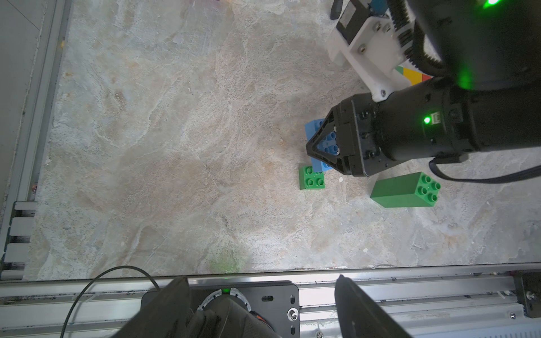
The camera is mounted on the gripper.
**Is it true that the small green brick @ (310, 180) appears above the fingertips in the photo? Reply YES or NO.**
YES

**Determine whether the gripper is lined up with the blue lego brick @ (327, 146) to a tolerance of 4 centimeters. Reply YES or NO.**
NO

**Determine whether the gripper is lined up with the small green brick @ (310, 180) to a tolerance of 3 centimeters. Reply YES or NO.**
NO

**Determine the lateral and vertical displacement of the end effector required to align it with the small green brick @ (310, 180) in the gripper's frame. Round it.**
right by 7 centimeters, down by 4 centimeters

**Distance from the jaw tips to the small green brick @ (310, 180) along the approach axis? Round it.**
about 18 centimeters

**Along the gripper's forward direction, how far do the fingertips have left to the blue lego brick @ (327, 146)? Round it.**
about 18 centimeters

